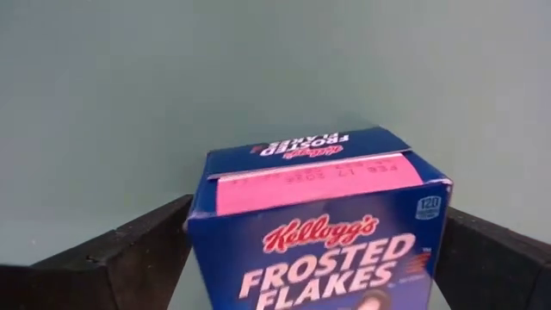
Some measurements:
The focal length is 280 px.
Operator: How far am I from the box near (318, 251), measured at the fingertips? Round it. Answer in a sentence.
Robot: The distance separating the box from the fingertips is 3 centimetres.
